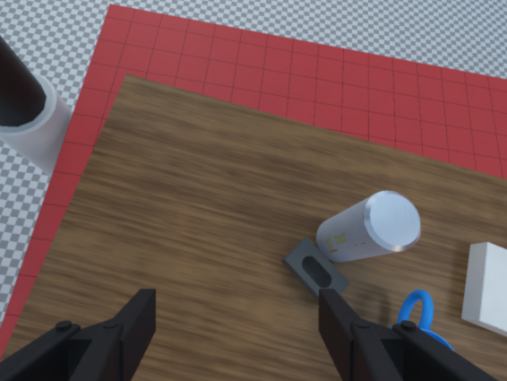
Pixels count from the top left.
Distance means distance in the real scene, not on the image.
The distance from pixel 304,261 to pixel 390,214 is 138 mm.
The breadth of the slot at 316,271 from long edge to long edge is 19 mm.
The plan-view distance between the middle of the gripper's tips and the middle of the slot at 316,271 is 114 mm.
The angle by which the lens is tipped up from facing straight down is 18 degrees.
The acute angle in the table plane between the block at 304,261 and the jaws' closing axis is 47 degrees.
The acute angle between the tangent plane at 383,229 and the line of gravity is 90 degrees.
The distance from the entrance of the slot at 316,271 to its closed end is 17 mm.
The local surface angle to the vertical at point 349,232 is 0 degrees.
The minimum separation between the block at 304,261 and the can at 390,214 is 5 mm.
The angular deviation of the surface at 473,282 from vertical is 0 degrees.
